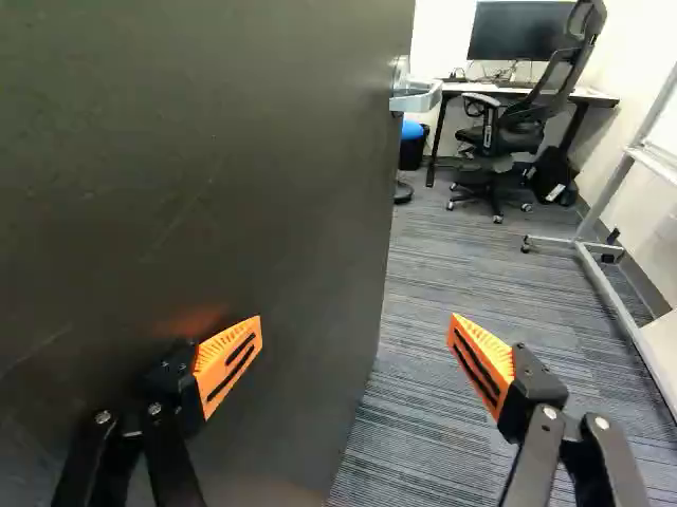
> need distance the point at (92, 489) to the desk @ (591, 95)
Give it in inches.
110.6 inches.
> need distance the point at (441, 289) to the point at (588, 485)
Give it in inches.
55.1 inches.
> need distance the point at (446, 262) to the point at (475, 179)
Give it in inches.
46.4 inches.
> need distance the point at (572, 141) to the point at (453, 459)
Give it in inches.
109.0 inches.
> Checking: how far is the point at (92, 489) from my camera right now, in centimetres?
7.5 centimetres.
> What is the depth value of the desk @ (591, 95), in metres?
1.745 metres.
